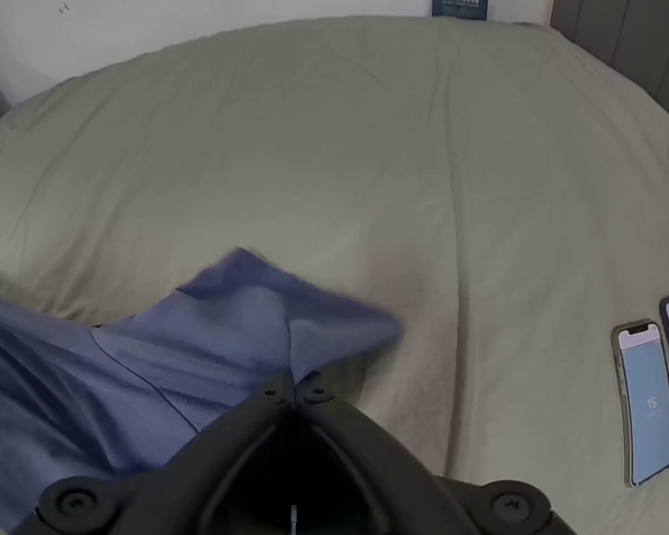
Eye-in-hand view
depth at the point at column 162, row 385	20.1 centimetres
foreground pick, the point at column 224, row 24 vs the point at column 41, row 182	the point at column 41, row 182
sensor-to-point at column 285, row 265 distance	26.6 centimetres
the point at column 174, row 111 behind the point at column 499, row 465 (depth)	24.7 centimetres
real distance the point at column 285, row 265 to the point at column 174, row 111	36.4 centimetres
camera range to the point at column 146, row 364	20.8 centimetres
